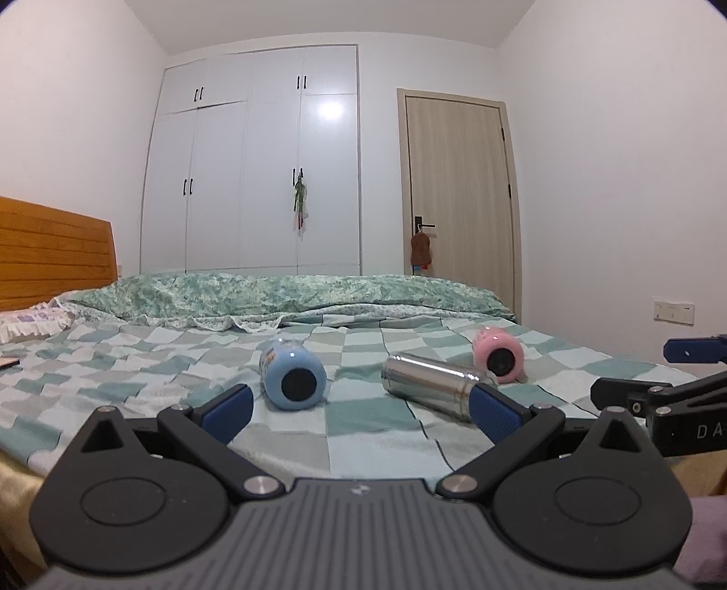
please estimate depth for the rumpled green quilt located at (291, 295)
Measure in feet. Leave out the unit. 4
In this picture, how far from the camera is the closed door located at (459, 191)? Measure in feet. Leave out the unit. 8
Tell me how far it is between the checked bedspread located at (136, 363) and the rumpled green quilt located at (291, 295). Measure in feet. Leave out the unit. 2
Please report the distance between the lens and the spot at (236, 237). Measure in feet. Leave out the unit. 7
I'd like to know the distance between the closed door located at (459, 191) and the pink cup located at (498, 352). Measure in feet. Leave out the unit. 7
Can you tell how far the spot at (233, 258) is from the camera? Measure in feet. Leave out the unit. 7
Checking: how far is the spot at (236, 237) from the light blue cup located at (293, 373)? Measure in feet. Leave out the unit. 7
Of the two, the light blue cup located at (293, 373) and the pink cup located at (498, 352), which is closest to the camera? light blue cup
